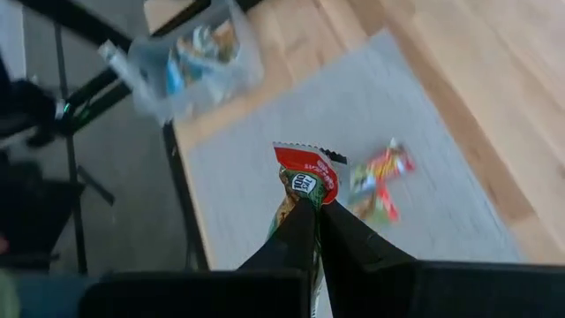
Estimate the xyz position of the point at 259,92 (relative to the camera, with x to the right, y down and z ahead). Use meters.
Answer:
(-0.044, -0.106, 0.451)

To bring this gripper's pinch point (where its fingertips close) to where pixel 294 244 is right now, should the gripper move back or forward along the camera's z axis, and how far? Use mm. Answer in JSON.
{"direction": "back", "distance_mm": 42}

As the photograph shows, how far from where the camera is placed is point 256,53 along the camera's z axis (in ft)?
1.49

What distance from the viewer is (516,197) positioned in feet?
0.98

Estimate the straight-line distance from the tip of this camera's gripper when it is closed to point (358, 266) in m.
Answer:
0.05

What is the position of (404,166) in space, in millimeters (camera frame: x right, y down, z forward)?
(140, 8, 340)

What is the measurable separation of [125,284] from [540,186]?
382mm

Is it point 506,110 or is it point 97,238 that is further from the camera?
point 97,238

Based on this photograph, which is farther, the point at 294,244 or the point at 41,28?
the point at 41,28

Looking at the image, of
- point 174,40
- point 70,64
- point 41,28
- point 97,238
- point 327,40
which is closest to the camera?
point 327,40

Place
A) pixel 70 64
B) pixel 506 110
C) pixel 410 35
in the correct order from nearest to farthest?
pixel 506 110
pixel 410 35
pixel 70 64

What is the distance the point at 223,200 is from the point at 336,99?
225mm

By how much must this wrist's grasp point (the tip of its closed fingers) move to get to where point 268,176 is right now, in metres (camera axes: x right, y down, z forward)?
(-0.037, 0.005, 0.307)

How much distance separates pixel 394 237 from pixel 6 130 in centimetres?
55.4

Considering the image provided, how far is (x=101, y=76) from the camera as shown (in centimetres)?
58.8

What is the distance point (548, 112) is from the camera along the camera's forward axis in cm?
30.1

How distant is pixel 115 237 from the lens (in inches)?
55.81

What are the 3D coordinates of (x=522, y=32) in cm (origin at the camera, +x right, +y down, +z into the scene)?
(26.9, -14.6, 32.5)

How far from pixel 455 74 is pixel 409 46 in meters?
0.07

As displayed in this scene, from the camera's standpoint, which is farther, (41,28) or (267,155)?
(41,28)

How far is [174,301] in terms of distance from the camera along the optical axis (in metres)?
0.03

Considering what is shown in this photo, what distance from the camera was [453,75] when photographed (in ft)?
1.13

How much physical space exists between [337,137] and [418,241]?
0.16m

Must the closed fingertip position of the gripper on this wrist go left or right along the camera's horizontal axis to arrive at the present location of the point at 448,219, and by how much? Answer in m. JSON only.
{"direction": "right", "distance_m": 0.170}

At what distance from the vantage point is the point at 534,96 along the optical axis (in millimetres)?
308

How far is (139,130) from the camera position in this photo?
56.5 centimetres

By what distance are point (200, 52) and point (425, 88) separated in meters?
0.34
